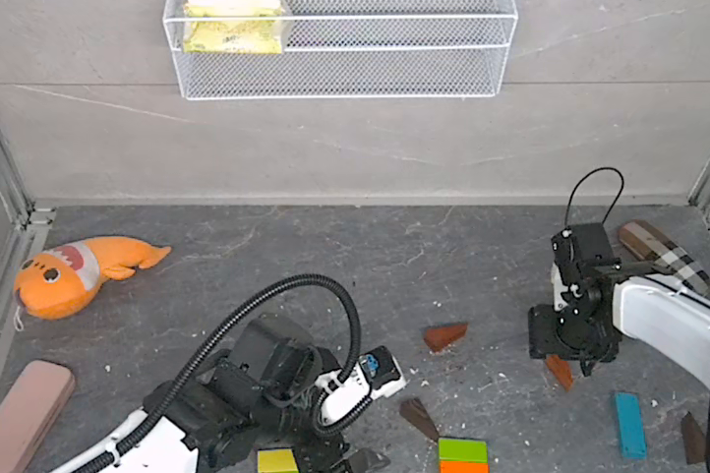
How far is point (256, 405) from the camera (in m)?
0.627
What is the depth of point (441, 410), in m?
0.982
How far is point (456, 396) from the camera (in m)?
0.999
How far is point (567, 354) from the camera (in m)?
0.901
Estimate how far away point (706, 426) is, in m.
0.568
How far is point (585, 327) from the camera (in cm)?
82.2
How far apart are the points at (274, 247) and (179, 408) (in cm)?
61.1
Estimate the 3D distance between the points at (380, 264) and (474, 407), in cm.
28.4
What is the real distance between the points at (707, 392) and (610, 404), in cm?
44.8
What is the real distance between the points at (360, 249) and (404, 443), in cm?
34.7
